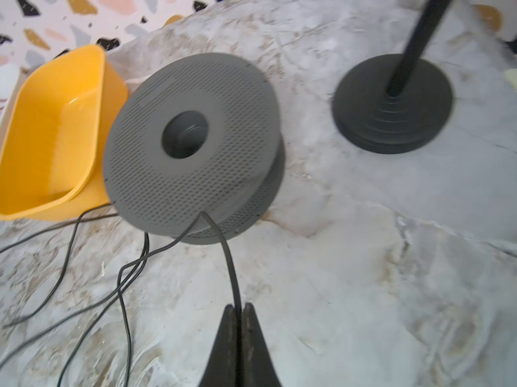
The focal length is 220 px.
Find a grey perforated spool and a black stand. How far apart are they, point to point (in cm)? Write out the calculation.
Grey perforated spool: pixel (228, 117), depth ≈ 21.6 cm
Black stand: pixel (392, 110), depth ≈ 22.6 cm
Gap in the image plane ≈ 16.9 cm
Depth gap = 22.6 − 21.6 = 1.0 cm
Distance = √(gap in the image plane² + depth gap²) = √(16.9² + 1.0²) = 16.9 cm
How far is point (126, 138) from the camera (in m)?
0.244
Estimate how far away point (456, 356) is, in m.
0.169
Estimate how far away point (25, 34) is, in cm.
40.4
